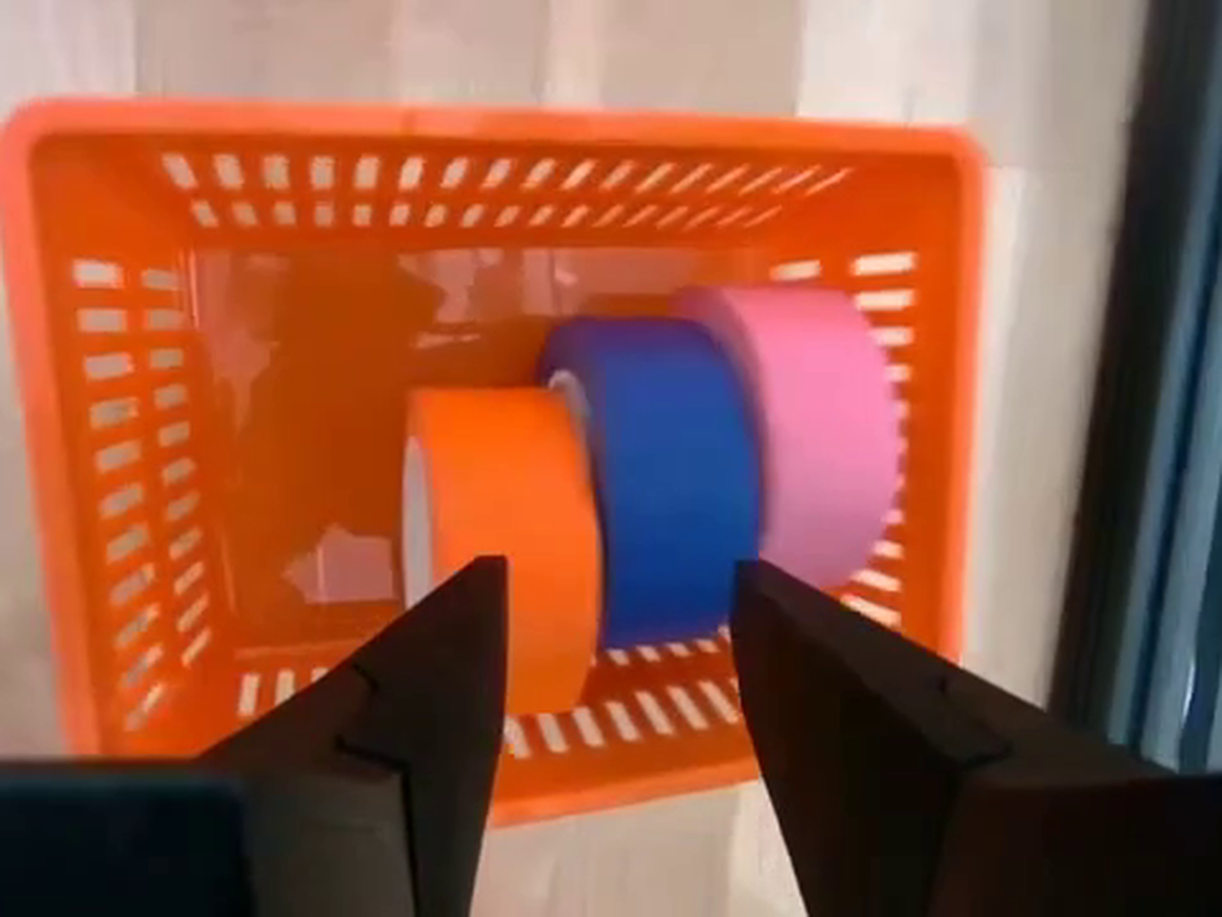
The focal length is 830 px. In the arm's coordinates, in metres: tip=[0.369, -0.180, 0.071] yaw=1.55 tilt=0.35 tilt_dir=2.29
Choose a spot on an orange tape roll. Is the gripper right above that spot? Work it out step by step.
Orange tape roll: at (495, 467)
Where the gripper would land: (591, 565)
Error right in the picture ≈ -0.014 m
Error up in the picture ≈ 0.015 m
Picture right, in the arm's axes = (cos(yaw), sin(yaw)) = (cos(1.55), sin(1.55)) = (0.021, 1.000)
Picture up, in the arm's axes = (-sin(yaw), cos(yaw)) = (-1.000, 0.021)
Move = error right × picture right + error up × picture up = -0.014 × (0.021, 1.000) + 0.015 × (-1.000, 0.021) = (-0.015, -0.014) m
Target = tip + move = (0.369, -0.180) + (-0.015, -0.014) = (0.354, -0.194) m
Length of the move = √((-0.015)² + (-0.014)²) = 0.021 m
Lined up (within 0.02 m)? 0.021 ≥ 0.02, so no
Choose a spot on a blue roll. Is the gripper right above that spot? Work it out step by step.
Blue roll: at (642, 370)
Where the gripper would land: (591, 565)
Error right in the picture ≈ 0.011 m
Error up in the picture ≈ 0.029 m
Picture right, in the arm's axes = (cos(yaw), sin(yaw)) = (cos(1.55), sin(1.55)) = (0.021, 1.000)
Picture up, in the arm's axes = (-sin(yaw), cos(yaw)) = (-1.000, 0.021)
Move = error right × picture right + error up × picture up = 0.011 × (0.021, 1.000) + 0.029 × (-1.000, 0.021) = (-0.029, 0.012) m
Target = tip + move = (0.369, -0.180) + (-0.029, 0.012) = (0.340, -0.168) m
Length of the move = √((-0.029)² + 0.012²) = 0.031 m
Lined up (within 0.02 m)? 0.031 ≥ 0.02, so no
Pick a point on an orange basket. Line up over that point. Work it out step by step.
Orange basket: at (286, 258)
Where the gripper would land: (591, 565)
Error right in the picture ≈ -0.046 m
Error up in the picture ≈ 0.051 m
Picture right, in the arm's axes = (cos(yaw), sin(yaw)) = (cos(1.55), sin(1.55)) = (0.021, 1.000)
Picture up, in the arm's axes = (-sin(yaw), cos(yaw)) = (-1.000, 0.021)
Move = error right × picture right + error up × picture up = -0.046 × (0.021, 1.000) + 0.051 × (-1.000, 0.021) = (-0.052, -0.045) m
Target = tip + move = (0.369, -0.180) + (-0.052, -0.045) = (0.317, -0.225) m
Length of the move = √((-0.052)² + (-0.045)²) = 0.069 m
Already lined up (within 0.02 m)? 0.069 ≥ 0.02, so no
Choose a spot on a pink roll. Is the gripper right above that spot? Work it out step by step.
Pink roll: at (790, 329)
Where the gripper would land: (591, 565)
Error right in the picture ≈ 0.037 m
Error up in the picture ≈ 0.037 m
Picture right, in the arm's axes = (cos(yaw), sin(yaw)) = (cos(1.55), sin(1.55)) = (0.021, 1.000)
Picture up, in the arm's axes = (-sin(yaw), cos(yaw)) = (-1.000, 0.021)
Move = error right × picture right + error up × picture up = 0.037 × (0.021, 1.000) + 0.037 × (-1.000, 0.021) = (-0.036, 0.038) m
Target = tip + move = (0.369, -0.180) + (-0.036, 0.038) = (0.333, -0.142) m
Length of the move = √((-0.036)² + 0.038²) = 0.052 m
Lined up (within 0.02 m)? 0.052 ≥ 0.02, so no
